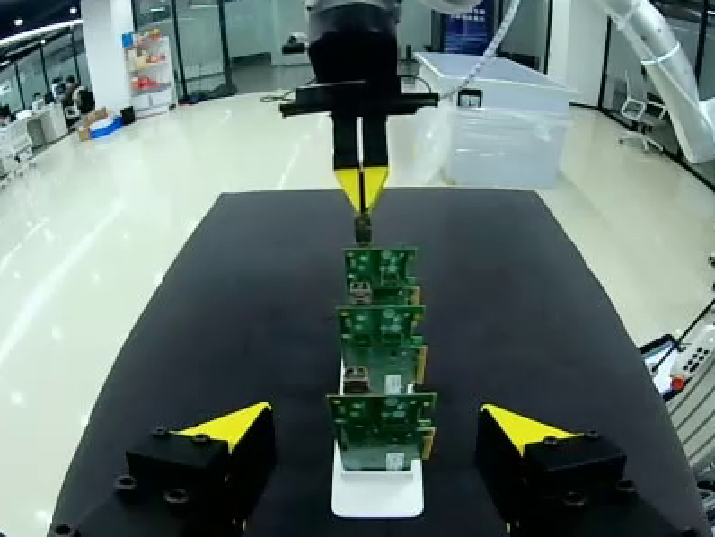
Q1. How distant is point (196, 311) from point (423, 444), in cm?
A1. Approximately 37.5 cm.

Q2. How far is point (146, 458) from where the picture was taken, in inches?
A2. Roughly 2.8 in from the viewpoint.

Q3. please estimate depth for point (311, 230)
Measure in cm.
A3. Depth: 65.7 cm.

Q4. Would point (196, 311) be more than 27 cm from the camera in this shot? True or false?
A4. true

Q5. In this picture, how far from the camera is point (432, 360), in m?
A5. It's 0.419 m away.

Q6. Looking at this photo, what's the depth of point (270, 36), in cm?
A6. The depth is 469.7 cm.

